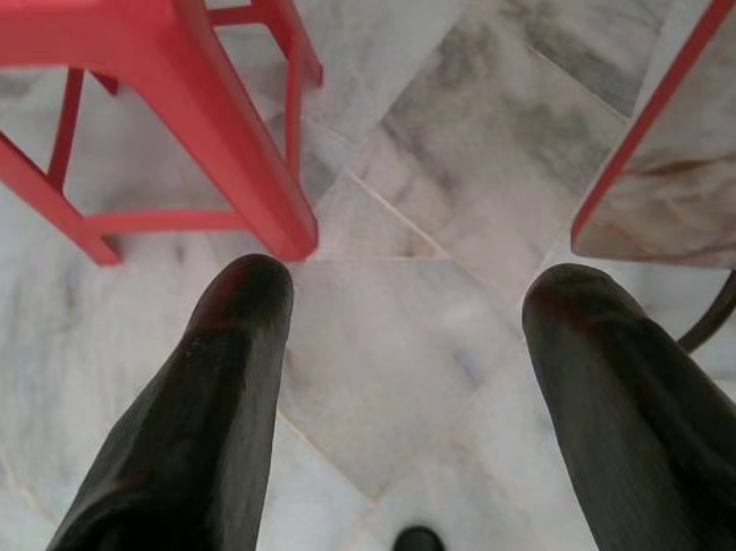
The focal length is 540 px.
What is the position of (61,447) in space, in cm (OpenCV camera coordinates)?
(-40.6, 22.8, 70.7)

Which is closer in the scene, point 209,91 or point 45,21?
point 45,21

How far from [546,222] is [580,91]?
223 mm

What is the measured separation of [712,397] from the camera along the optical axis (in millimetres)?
63

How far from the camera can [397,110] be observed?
2.673 feet

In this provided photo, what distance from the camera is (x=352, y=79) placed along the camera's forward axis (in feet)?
2.764

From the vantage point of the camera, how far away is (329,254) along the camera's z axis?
29.72 inches

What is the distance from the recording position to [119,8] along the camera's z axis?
1.191 ft

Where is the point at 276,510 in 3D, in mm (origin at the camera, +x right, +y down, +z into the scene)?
(-112, 289, 657)

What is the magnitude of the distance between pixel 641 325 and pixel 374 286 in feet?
2.160

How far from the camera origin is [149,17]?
1.235ft

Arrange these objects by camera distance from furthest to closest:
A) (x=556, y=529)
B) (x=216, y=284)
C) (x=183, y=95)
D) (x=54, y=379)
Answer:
1. (x=54, y=379)
2. (x=556, y=529)
3. (x=183, y=95)
4. (x=216, y=284)

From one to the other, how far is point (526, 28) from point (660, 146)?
62.0 centimetres

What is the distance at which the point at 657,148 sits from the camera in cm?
31.1

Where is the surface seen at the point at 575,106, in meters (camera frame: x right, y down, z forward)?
(0.307, -0.250, 0.787)

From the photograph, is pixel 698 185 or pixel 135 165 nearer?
pixel 698 185

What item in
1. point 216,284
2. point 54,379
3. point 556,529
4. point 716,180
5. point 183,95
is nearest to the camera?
point 216,284

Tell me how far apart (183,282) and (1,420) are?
0.303 m

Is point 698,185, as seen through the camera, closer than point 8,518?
Yes

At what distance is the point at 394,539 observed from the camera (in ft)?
2.091

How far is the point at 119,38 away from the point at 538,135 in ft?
1.918

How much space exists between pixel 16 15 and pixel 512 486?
659mm

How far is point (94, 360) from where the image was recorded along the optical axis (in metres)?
0.739
